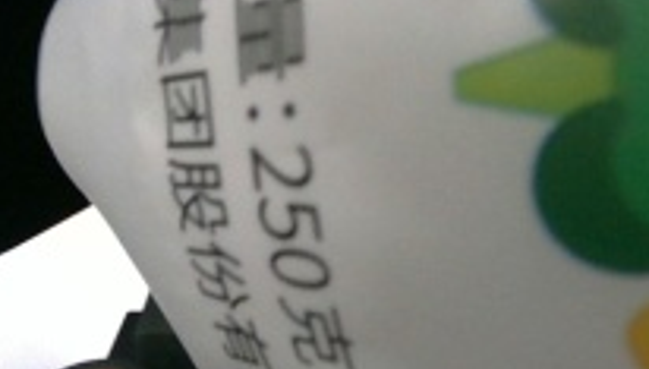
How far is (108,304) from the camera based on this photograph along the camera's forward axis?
0.293m

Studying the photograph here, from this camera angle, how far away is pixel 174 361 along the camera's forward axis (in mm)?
87

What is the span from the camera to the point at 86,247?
0.340 m

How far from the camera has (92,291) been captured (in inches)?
11.99

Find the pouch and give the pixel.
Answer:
[590, 206]

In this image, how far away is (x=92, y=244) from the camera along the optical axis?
0.343 m
